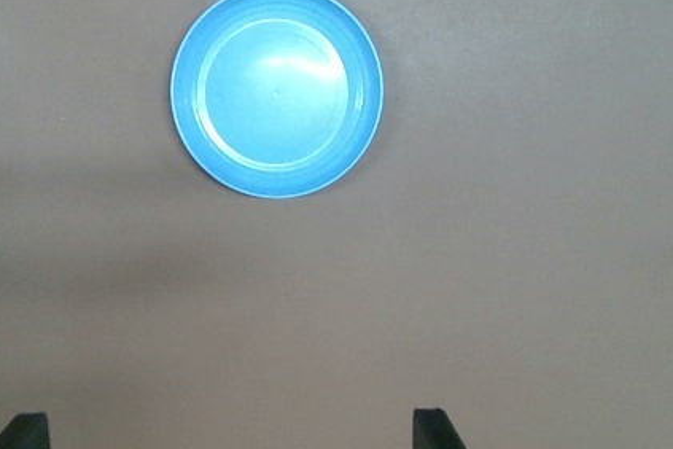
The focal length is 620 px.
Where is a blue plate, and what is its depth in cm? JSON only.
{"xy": [277, 70], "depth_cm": 58.2}
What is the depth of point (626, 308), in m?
0.63
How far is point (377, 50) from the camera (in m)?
0.59
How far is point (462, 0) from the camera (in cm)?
58.1
